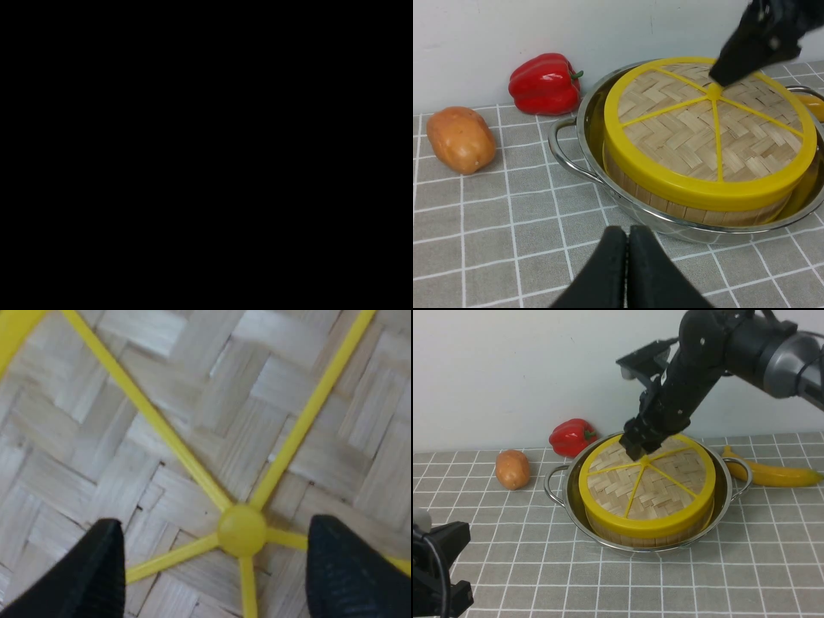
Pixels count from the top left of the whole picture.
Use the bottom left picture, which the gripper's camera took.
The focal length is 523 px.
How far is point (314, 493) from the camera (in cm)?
18.6
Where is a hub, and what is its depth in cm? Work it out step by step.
Position in the image: (241, 529)
Endpoints: (228, 551), (255, 513)
Apparent size = √((255 - 228)² + (551 - 513)²) = 47 px
Actual size ≈ 1.6 cm
Distance from the camera = focal length × actual size / apparent size = 523 × 1.6 / 47 = 17.8 cm
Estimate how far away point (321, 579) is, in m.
0.105
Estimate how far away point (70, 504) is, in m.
0.200
